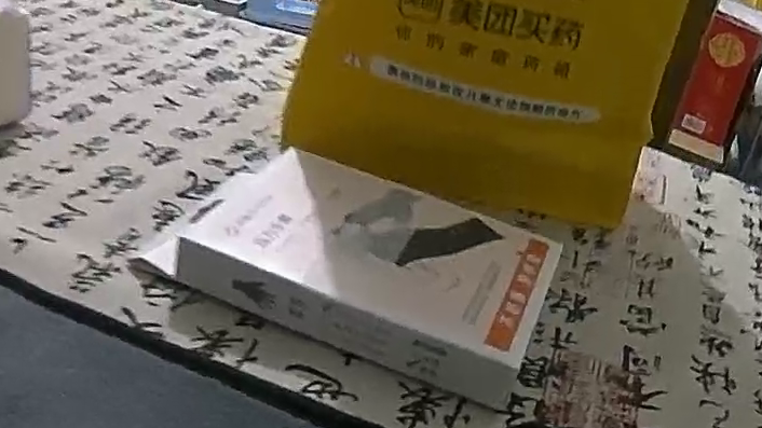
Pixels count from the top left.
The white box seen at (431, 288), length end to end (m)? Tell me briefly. Around 0.132 meters, longest side.
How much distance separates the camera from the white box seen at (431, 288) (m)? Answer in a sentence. The white box seen at (431, 288) sits about 0.291 meters away.
